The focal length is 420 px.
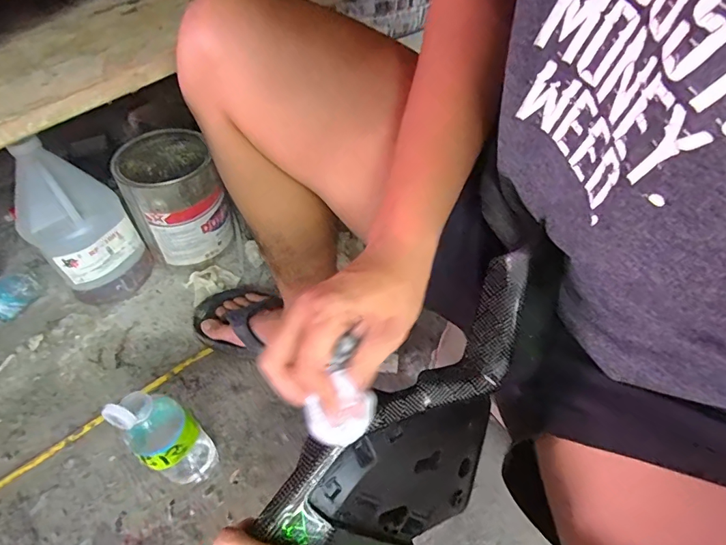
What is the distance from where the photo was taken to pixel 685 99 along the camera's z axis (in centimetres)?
16.9

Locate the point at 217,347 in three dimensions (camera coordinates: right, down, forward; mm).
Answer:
(-233, 119, 651)

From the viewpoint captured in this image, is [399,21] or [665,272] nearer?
[665,272]

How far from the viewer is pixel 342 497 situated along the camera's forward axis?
0.267m

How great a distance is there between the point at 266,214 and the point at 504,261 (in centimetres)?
22.4

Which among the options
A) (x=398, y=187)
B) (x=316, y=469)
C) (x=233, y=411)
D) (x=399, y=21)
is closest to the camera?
(x=316, y=469)

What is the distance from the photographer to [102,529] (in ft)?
1.656

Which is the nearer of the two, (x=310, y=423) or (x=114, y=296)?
(x=310, y=423)

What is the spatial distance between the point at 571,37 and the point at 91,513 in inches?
27.15

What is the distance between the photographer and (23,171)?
22.56 inches

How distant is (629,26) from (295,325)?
8.70 inches

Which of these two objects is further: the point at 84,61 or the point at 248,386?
the point at 248,386

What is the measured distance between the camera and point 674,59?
0.554 feet

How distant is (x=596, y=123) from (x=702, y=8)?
2.96 inches

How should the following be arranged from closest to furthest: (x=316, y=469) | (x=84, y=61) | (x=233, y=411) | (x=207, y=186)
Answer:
(x=316, y=469), (x=84, y=61), (x=233, y=411), (x=207, y=186)

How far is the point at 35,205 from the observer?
0.584 meters

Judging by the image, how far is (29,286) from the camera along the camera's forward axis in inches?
27.42

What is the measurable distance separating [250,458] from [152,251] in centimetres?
41.2

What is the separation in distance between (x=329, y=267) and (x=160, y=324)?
0.384m

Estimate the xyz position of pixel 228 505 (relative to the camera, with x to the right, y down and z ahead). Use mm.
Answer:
(-174, 298, 529)

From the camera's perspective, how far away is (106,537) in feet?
1.639

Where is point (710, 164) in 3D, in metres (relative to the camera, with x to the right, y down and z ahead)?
(0.129, -0.040, 0.169)

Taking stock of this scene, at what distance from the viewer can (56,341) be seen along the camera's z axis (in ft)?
2.227
